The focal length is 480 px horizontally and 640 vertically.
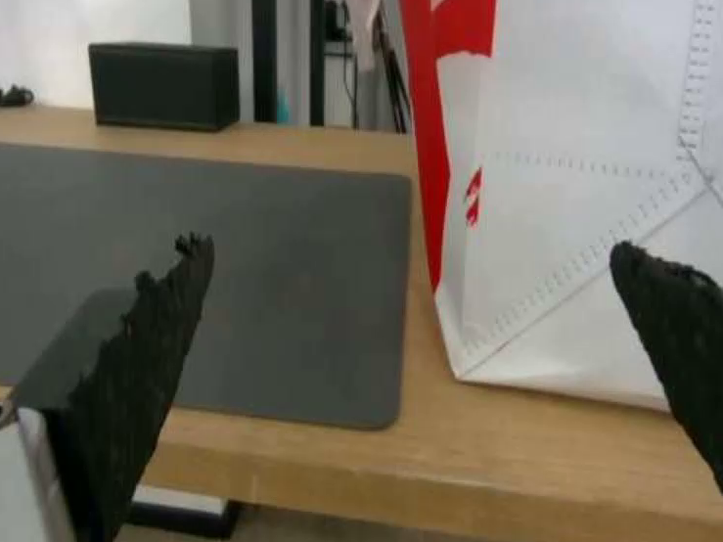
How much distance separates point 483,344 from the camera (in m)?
0.266

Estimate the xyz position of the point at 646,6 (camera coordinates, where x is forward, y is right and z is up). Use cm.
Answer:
(20.4, 12.7, 8.8)

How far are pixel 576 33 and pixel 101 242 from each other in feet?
1.336

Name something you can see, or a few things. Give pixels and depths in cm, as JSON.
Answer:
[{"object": "black box", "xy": [164, 85], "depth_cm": 74.5}]

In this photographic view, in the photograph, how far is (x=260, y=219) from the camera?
49.1 centimetres

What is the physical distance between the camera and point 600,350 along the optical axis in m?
0.244

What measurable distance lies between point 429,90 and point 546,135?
0.204 ft

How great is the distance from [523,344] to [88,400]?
0.732 feet

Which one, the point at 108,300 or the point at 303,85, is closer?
the point at 108,300

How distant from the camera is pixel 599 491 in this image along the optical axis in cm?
23.0

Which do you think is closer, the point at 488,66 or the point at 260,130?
the point at 488,66

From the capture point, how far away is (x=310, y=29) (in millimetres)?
1441

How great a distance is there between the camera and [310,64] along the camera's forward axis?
1458 millimetres

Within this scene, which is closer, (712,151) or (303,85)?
(712,151)

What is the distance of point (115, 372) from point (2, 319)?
0.325 m

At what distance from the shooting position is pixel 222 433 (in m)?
0.258

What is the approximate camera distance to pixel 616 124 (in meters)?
0.218

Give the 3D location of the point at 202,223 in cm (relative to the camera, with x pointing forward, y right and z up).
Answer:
(47.2, -15.7, 3.6)
